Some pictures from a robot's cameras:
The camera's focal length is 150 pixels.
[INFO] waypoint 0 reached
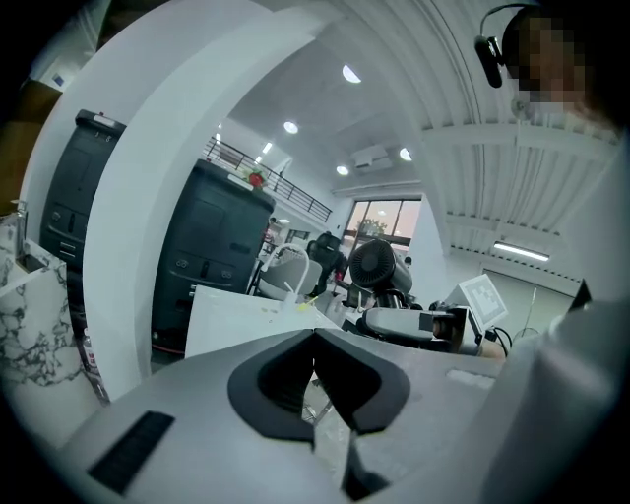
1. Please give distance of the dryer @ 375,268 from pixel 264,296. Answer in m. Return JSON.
{"result_m": 1.10}
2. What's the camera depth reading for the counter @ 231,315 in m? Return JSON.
{"result_m": 0.53}
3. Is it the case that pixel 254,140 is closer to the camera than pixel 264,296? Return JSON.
{"result": false}
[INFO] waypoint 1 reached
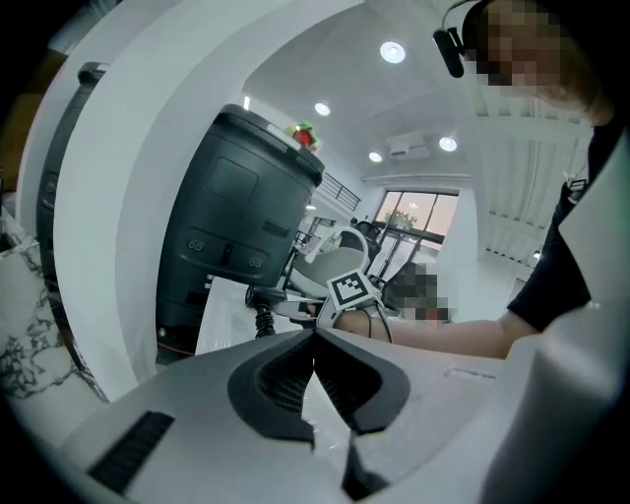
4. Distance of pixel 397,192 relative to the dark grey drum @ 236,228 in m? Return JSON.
{"result_m": 7.33}
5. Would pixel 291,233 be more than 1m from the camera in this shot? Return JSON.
{"result": false}
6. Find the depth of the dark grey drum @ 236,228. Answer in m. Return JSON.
{"result_m": 0.50}
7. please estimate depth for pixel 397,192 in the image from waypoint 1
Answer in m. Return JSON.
{"result_m": 6.02}
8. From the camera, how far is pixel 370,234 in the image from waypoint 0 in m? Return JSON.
{"result_m": 6.22}
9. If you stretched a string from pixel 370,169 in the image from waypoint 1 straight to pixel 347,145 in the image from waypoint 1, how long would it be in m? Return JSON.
{"result_m": 1.63}
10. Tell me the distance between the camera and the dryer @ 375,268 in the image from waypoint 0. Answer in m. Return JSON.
{"result_m": 0.19}
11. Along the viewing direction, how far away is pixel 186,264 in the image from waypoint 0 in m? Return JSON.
{"result_m": 0.59}
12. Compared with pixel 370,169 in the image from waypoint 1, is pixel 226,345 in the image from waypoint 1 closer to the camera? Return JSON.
{"result": true}
